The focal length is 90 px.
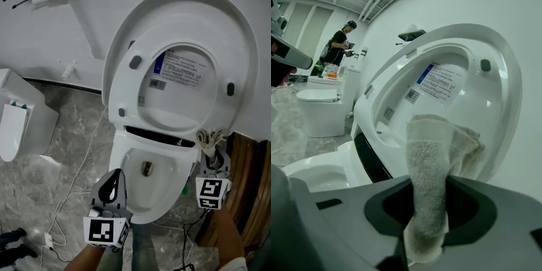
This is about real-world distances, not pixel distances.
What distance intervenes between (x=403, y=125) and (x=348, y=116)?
1.45 metres

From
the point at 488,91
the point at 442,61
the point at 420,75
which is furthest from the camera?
the point at 420,75

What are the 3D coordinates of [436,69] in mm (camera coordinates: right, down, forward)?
(81, -201, 234)

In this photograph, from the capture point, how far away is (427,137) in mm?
83

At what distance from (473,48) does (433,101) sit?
0.17 m

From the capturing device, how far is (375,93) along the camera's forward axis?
265mm

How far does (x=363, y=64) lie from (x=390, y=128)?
197.0 cm

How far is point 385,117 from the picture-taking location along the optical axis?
35.4cm

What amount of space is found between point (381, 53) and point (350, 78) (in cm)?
54.5

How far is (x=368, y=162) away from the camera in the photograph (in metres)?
0.27

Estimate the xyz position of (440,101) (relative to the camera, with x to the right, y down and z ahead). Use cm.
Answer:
(8.4, -8.9, 21.8)

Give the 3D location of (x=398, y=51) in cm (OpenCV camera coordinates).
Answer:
(-4.7, -28.8, 26.7)

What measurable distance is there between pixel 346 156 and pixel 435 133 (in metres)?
0.34

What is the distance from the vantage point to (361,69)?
5.186ft

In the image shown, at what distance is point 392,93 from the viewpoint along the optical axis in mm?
338

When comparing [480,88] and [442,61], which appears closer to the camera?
[480,88]

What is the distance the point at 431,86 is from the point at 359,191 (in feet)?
0.89

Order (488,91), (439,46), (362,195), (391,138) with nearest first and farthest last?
(362,195)
(488,91)
(439,46)
(391,138)

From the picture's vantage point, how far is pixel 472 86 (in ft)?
0.47

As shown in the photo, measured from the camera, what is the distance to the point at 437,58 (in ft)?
0.75

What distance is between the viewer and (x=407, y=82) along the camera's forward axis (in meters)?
0.30

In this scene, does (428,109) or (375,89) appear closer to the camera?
(428,109)
